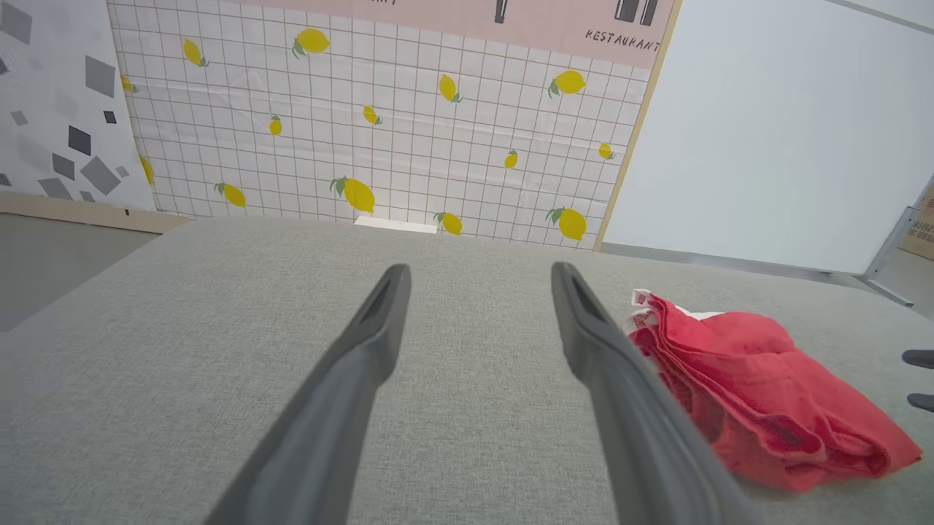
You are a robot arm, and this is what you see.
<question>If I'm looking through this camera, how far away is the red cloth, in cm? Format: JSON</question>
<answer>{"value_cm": 19.2}</answer>
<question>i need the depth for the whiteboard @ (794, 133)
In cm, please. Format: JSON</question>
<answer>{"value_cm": 99.3}</answer>
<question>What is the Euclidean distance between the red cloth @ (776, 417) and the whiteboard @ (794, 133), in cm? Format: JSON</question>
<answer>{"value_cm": 119.6}</answer>
